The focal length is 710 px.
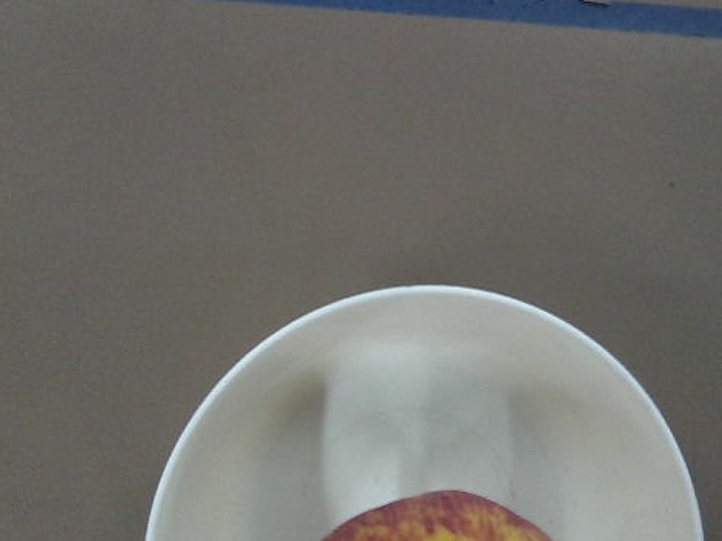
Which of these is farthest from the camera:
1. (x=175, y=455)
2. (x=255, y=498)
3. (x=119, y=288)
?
(x=119, y=288)

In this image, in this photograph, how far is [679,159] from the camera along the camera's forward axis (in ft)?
0.693

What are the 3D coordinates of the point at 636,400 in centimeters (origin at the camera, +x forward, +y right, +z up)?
(15.5, 6.0, -2.9)

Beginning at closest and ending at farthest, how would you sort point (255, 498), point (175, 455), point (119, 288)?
point (175, 455)
point (255, 498)
point (119, 288)

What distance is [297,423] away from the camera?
7.20 inches

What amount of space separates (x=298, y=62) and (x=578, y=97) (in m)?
0.084

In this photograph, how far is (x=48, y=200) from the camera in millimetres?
206

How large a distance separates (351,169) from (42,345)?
10.0cm

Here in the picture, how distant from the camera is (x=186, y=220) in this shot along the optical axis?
20.5 centimetres

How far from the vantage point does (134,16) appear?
0.214 meters

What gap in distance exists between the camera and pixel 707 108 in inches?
8.42

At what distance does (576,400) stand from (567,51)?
107 mm

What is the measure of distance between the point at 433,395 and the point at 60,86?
139 mm

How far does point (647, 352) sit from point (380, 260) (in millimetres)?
81

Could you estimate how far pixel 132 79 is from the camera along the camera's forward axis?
211mm

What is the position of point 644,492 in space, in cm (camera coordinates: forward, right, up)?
(16.3, 6.6, -5.1)

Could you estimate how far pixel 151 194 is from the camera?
8.13 inches

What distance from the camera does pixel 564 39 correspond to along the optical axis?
0.216 m

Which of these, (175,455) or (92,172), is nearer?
(175,455)

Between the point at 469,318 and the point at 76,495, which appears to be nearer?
the point at 469,318

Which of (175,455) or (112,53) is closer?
(175,455)

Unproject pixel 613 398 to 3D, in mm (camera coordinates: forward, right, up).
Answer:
(161, 58, -29)

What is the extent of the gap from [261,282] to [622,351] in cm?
10.5
